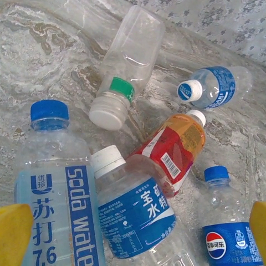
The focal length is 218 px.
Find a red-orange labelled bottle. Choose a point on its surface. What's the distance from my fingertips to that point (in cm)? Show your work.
Where the fingertips would meet: at (139, 215), depth ≈ 9.3 cm
Red-orange labelled bottle: at (174, 147), depth ≈ 22.1 cm
Ahead = object depth - fingertip depth = 22.1 - 9.3 = 12.8 cm
Right of the fingertips ≈ 3.7 cm
Down from the fingertips ≈ -2.1 cm
Straight-line distance = sqrt(ahead^2 + right^2 + down^2) = sqrt(12.8^2 + 3.7^2 + (-2.1)^2) = 13.5 cm
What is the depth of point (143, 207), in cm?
17.1
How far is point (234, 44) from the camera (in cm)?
55.0
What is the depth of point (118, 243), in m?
0.169
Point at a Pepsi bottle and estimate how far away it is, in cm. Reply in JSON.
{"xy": [229, 235], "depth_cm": 22.7}
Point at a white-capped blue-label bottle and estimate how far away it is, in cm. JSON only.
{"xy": [135, 213], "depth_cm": 16.9}
